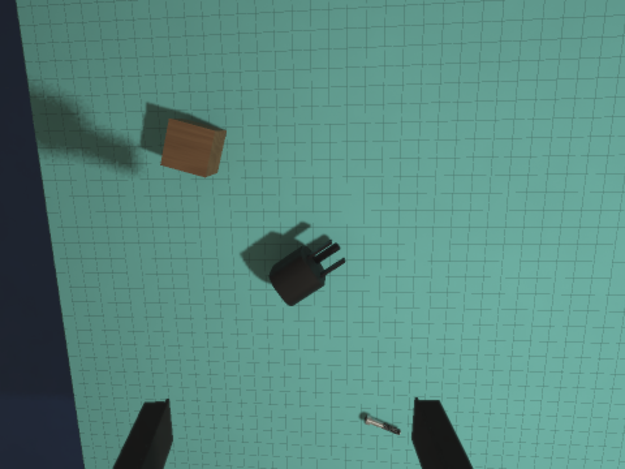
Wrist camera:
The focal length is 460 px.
- How far does the camera sit from the cube at (193, 147), in centimeters? Roughly is fine. Digits only.
= 24
- Need the closer of the plug at (302, 272) and the bolt at (380, 425) to the camera.
= plug
- How much extra distance from the camera does the point at (375, 457) have compared with the point at (274, 73), in centimeters? Roughly is fine. Digits only.
= 5
- What is the distance between the camera and the point at (361, 68), in centimeters? Roughly is fine. Digits only.
= 25
- Which object, the point at (550, 166) or the point at (307, 456), has more distance to the camera?
= point at (307, 456)
- In terms of depth, which comes first from the camera: the point at (544, 232) or the point at (42, 375)?
= point at (544, 232)
